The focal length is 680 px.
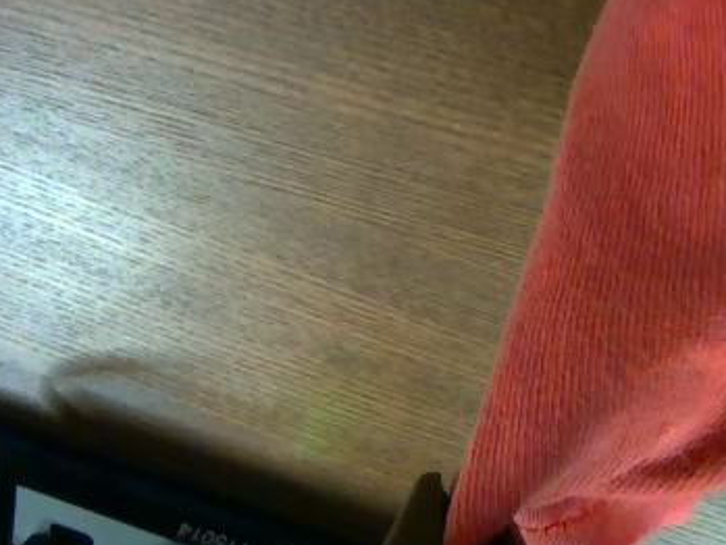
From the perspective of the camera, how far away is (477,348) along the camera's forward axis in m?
0.20

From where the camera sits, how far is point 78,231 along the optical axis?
22.8 cm

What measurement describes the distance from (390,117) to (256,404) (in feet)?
0.36

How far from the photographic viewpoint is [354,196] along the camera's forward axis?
19.3cm

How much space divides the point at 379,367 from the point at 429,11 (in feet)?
0.35

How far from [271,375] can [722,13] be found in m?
0.17

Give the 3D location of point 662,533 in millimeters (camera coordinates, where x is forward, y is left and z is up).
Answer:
(207, -97, -85)

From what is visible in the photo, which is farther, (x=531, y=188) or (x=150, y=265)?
(x=150, y=265)

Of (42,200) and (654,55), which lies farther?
(42,200)

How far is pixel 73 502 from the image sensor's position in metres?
0.24

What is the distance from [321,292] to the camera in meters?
0.21

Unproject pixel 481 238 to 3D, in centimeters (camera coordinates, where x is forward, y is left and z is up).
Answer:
(18.7, -3.3, 1.0)

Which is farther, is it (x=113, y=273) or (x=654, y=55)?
(x=113, y=273)

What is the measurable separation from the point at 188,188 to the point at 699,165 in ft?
0.47

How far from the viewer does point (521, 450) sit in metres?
0.09

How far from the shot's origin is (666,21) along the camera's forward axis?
0.428 feet

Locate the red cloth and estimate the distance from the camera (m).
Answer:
(708, 248), 0.120 m

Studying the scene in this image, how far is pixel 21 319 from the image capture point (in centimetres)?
25.1
